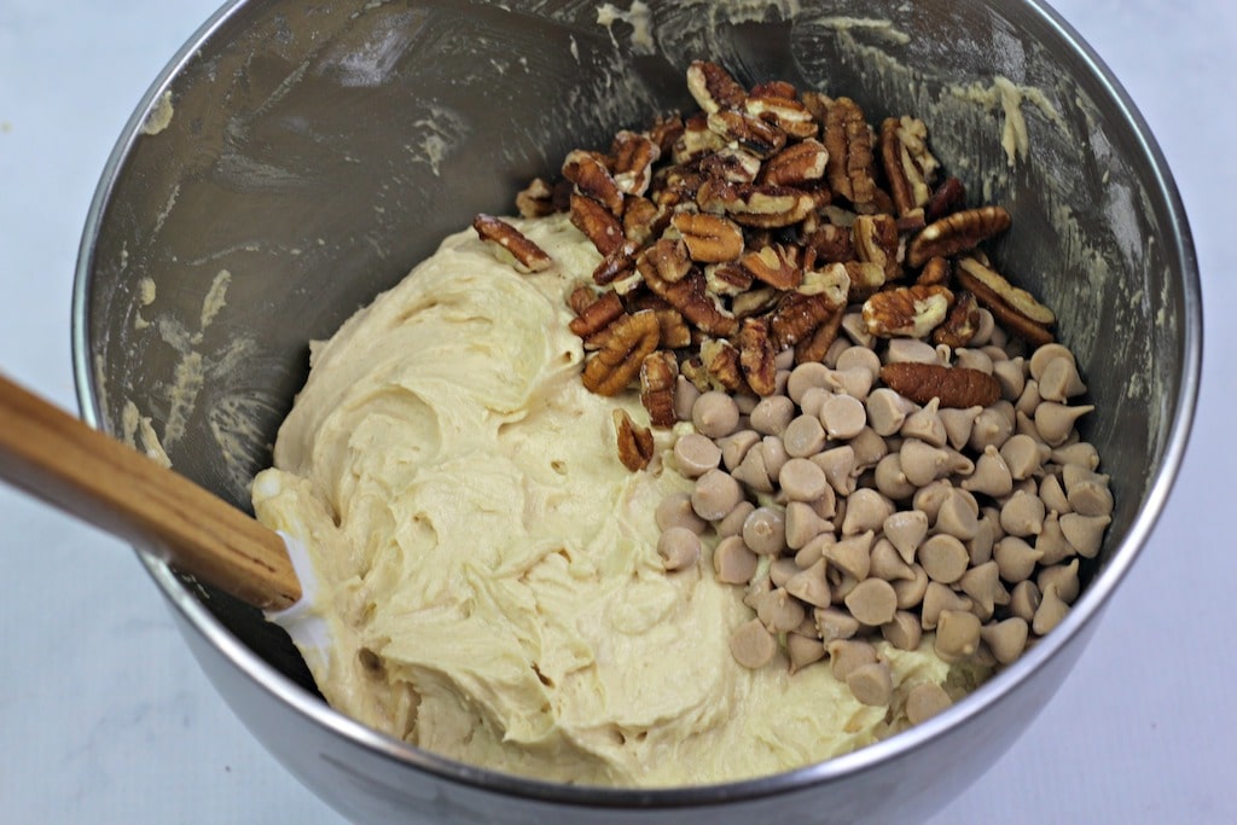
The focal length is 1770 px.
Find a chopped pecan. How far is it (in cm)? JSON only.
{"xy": [941, 383], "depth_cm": 38.1}
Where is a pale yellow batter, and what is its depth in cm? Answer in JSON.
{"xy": [521, 553], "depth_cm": 37.4}
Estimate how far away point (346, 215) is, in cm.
42.3
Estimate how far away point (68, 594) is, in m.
0.422
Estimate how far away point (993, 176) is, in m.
0.410
